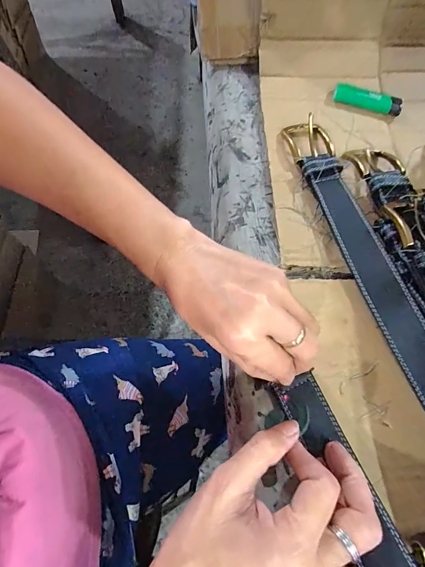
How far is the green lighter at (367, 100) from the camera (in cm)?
37.7
